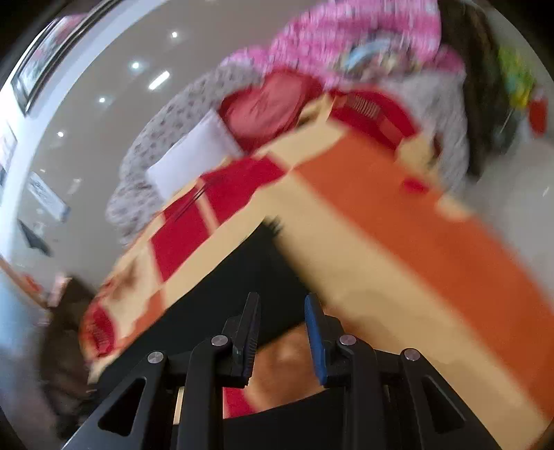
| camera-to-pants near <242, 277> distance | 19.8 cm. |
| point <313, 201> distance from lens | 19.8 cm. |
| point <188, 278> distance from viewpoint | 24.8 cm. |
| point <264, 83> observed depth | 72.5 cm. |
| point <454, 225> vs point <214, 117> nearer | Point <454, 225>. |
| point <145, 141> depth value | 77.8 cm. |
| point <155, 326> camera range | 24.0 cm. |
